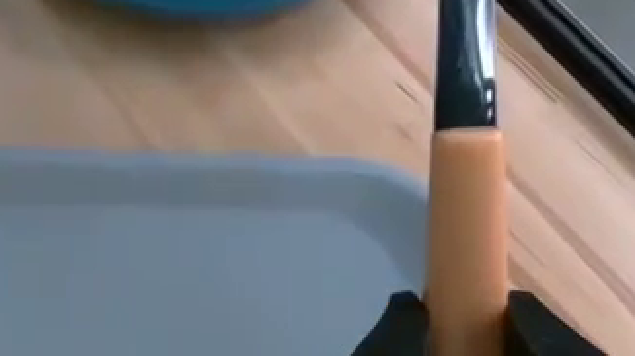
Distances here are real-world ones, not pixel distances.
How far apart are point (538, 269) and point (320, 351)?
13.0 centimetres

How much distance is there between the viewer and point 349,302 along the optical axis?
315mm

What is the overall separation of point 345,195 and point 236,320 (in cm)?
8.5

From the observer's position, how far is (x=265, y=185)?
1.082 ft

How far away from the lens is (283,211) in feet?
1.103

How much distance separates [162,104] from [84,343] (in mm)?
136

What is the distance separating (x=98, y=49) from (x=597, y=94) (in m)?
0.307

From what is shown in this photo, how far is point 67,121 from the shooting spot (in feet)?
1.152

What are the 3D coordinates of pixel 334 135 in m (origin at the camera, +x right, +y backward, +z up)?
(0.011, -0.366, 0.024)

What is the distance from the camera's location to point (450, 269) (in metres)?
0.099

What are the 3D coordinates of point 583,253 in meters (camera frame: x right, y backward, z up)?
(0.152, -0.345, -0.043)

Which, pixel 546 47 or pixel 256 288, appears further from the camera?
pixel 546 47

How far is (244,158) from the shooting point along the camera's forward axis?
0.327m

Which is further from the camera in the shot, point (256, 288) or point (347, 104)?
point (347, 104)

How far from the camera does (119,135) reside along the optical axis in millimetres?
351

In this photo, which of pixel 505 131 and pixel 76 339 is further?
pixel 505 131

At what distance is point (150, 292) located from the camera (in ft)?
1.008

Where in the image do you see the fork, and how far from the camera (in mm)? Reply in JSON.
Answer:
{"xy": [464, 195], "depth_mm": 101}
